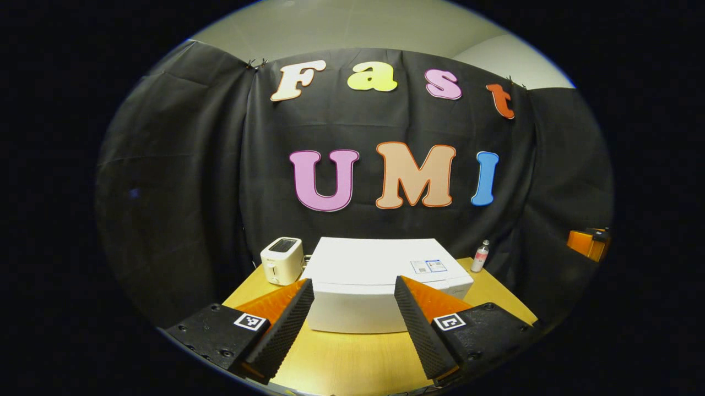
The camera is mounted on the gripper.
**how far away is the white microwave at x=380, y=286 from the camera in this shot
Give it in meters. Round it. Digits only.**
0.31

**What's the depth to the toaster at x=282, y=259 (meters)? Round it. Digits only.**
0.56

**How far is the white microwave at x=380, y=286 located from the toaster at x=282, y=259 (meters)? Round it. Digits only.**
0.40

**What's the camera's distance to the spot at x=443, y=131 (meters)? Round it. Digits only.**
0.63

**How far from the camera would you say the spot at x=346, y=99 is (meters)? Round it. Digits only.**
0.67

